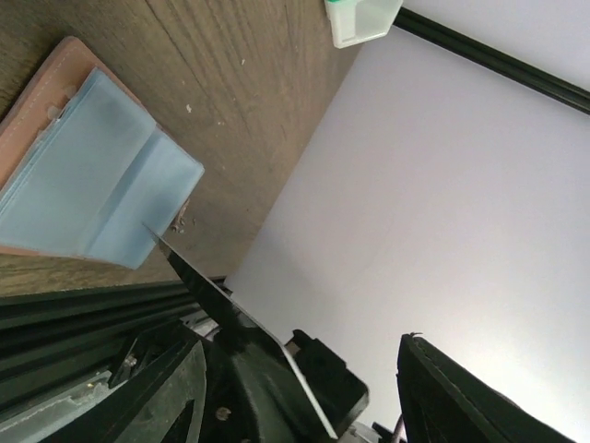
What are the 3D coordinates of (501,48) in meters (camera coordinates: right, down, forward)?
(0.442, -0.383, 0.777)

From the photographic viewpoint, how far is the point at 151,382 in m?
0.07

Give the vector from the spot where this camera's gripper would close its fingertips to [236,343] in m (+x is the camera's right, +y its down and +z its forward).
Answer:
(-0.026, 0.014, 0.051)

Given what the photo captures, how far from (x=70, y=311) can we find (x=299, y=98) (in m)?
0.40

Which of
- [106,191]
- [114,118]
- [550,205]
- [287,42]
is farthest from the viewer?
[550,205]

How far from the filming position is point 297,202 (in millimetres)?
794

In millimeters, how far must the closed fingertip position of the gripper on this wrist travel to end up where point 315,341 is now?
147

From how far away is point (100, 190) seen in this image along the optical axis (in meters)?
0.21

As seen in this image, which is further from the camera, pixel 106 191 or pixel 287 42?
pixel 287 42

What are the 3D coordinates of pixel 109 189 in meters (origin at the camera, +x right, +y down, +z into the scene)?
(-0.115, -0.021, 0.217)

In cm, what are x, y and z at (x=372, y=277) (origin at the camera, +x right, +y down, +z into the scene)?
(15.7, 11.1, 76.7)

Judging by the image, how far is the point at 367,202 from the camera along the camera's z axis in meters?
0.79

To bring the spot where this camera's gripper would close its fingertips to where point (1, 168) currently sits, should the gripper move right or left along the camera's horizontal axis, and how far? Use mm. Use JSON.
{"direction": "left", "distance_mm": 129}

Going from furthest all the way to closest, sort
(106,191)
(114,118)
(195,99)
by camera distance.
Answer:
(195,99) > (106,191) > (114,118)

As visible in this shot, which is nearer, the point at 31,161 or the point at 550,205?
the point at 31,161

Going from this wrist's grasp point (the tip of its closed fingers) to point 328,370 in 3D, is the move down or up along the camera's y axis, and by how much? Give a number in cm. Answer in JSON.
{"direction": "down", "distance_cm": 5.4}

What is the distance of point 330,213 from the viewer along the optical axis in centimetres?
78.9

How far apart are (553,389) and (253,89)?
79.3cm

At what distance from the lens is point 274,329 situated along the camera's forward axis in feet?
2.52

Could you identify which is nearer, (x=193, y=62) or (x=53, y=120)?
(x=53, y=120)

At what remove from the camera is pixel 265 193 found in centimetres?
63.8

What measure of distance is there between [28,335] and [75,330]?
4.9 cm

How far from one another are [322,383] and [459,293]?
2.078ft

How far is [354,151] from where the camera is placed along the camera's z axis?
0.80 meters

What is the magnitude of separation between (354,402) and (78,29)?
22.6cm

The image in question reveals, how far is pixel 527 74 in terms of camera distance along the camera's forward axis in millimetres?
777

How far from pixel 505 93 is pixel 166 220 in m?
0.82
